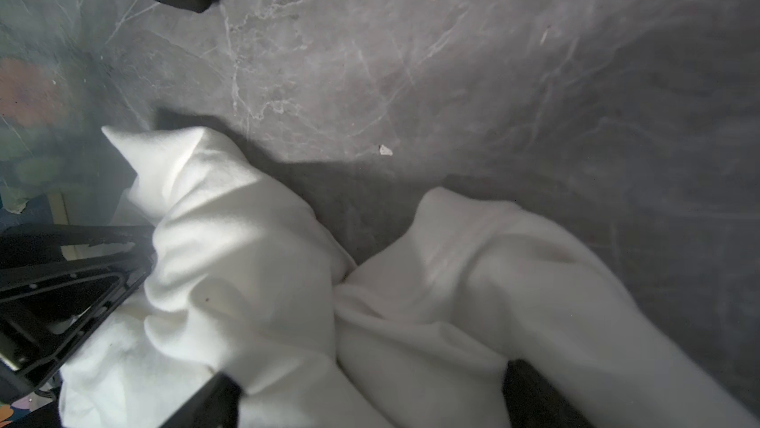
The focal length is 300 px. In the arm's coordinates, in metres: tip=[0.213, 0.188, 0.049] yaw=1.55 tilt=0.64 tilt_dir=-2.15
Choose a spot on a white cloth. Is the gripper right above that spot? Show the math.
White cloth: pixel (486, 289)
Where the gripper would land: (369, 375)
Gap right in the image ~ 0.030 m
Gap up in the image ~ 0.027 m
Image right, in the arm's axes = (cos(yaw), sin(yaw)) = (cos(1.55), sin(1.55)) = (0.021, 1.000)
Image up, in the arm's axes = (-sin(yaw), cos(yaw)) = (-1.000, 0.021)
Move = gap right * image right + gap up * image up = 0.030 * (0.021, 1.000) + 0.027 * (-1.000, 0.021) = (-0.026, 0.031) m
New position = tip + move = (0.213, 0.188) + (-0.026, 0.031) = (0.187, 0.219) m
Length of the move = sqrt((-0.026)**2 + 0.031**2) = 0.040 m
Lined up (within 0.02 m)? 0.040 >= 0.02, so no
